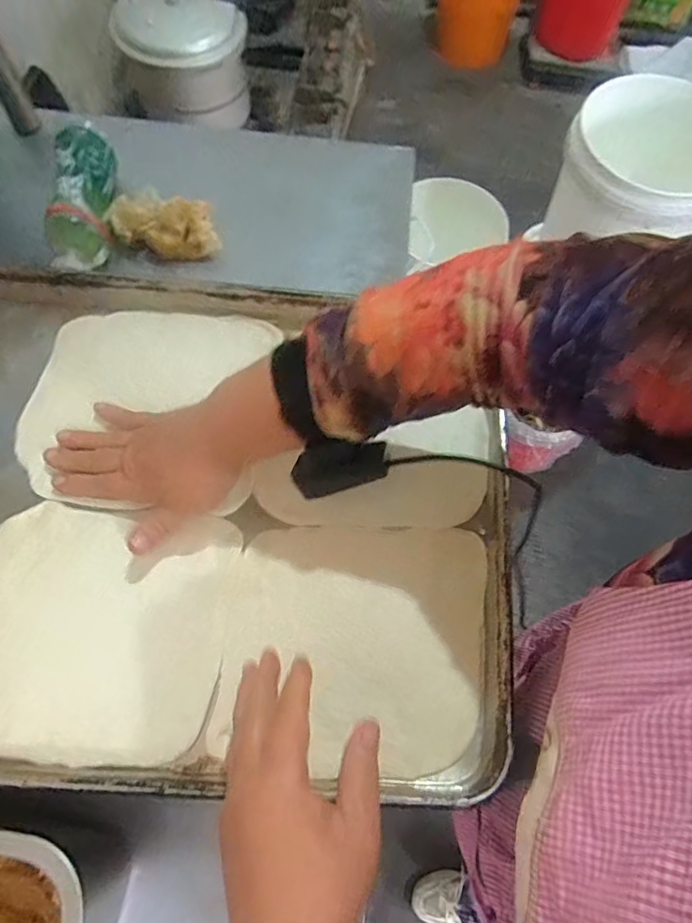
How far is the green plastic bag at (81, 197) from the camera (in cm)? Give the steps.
Endpoints: (88, 122), (74, 270)
Physical size ≈ 17.7 cm
Apparent size = √((88 − 74)² + (270 − 122)²) = 149 px
Focal length ≈ 530 px
Depth = focal length × physical size / apparent size = 530 × 17.7 / 149 = 63.0 cm
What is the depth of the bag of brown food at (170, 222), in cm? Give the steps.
Endpoints: (106, 218), (219, 237)
Physical size ≈ 14.4 cm
Apparent size = √((219 − 106)² + (237 − 218)²) = 115 px
Depth = focal length × physical size / apparent size = 530 × 14.4 / 115 = 66.4 cm
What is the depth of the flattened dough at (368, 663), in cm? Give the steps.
Endpoints: (223, 654), (482, 654)
Physical size ≈ 19.3 cm
Apparent size = 482 − 223 = 259 px
Depth = focal length × physical size / apparent size = 530 × 19.3 / 259 = 39.5 cm
